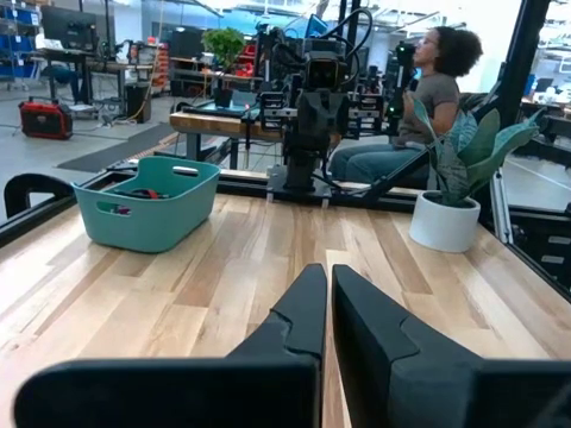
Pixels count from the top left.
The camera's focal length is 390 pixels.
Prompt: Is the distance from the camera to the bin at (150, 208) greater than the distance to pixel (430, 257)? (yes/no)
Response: no

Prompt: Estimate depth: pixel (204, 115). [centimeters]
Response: about 179.2 centimeters

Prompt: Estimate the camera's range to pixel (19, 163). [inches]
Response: about 135.8 inches

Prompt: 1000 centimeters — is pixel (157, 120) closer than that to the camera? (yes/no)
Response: yes

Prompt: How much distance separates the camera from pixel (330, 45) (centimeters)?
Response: about 57.8 centimeters

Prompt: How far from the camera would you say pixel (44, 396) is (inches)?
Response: about 1.4 inches

